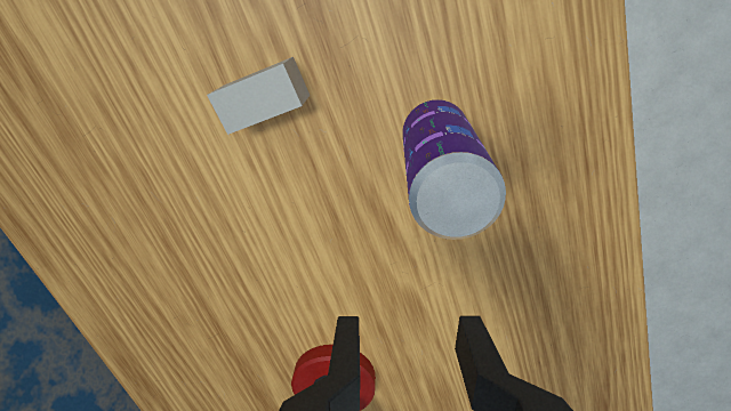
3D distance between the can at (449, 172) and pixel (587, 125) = 0.185 m
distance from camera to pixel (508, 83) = 0.341 m
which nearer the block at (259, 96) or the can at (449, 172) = The can
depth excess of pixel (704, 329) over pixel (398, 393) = 0.889 m
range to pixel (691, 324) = 1.377 m
